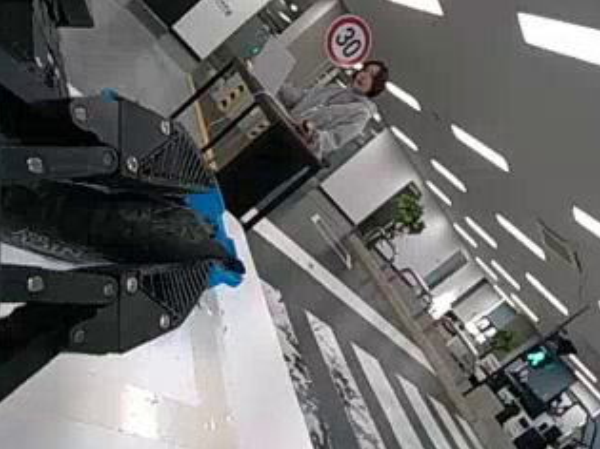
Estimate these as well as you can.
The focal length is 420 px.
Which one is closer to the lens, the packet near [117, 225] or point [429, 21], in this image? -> The packet near [117, 225]
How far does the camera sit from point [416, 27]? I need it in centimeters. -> 501.2 cm
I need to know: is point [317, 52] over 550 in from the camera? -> Nope
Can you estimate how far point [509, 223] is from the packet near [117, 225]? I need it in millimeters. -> 7390 mm
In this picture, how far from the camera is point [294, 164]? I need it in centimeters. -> 276.4 cm
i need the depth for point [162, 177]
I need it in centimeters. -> 17.2 cm
